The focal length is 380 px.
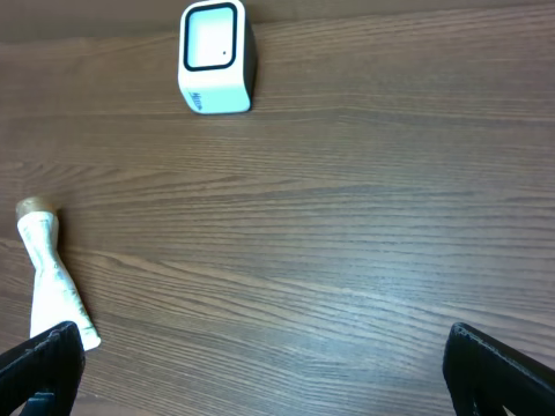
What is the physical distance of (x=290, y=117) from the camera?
1.600 feet

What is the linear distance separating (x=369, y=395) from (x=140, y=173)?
38.8cm

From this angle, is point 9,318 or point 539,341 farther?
point 9,318

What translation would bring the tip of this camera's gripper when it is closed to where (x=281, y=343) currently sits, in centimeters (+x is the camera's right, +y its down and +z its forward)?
(0.8, 10.6, 29.4)

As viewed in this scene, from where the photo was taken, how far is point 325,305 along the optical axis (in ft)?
1.287

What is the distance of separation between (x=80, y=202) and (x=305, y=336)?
36.3 cm

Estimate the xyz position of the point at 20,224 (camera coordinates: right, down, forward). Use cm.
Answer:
(-32.7, 2.1, 46.0)

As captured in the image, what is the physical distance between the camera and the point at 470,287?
0.368 meters

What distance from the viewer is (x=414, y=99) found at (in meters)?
0.455

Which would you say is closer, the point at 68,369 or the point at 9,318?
the point at 68,369

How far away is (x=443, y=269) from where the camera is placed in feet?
1.244

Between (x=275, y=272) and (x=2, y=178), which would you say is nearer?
(x=275, y=272)

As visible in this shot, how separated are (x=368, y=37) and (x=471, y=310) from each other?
1.183ft

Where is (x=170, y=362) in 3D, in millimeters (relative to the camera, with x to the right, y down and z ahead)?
(-118, 170, 408)

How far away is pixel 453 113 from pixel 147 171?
0.393m

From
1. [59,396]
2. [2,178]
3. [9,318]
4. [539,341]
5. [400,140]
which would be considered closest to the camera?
[59,396]

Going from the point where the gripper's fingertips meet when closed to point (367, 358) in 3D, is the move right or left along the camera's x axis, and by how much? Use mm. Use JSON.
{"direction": "right", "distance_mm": 90}

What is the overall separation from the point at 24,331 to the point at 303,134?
0.435m

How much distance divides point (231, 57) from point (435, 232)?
1.021 feet

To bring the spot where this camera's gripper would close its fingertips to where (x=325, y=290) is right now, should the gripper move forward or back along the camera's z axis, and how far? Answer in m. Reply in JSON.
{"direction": "forward", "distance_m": 0.303}

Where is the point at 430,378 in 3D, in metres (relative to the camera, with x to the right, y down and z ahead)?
(0.140, 0.156, 0.348)

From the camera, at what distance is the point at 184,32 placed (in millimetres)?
475

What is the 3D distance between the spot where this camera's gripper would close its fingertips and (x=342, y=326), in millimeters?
307

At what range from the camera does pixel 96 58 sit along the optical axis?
0.624 metres

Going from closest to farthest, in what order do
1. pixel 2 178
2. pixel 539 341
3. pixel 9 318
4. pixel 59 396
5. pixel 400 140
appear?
1. pixel 59 396
2. pixel 539 341
3. pixel 400 140
4. pixel 9 318
5. pixel 2 178

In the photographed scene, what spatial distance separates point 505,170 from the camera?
0.400 meters

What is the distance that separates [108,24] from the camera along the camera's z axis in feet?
2.068
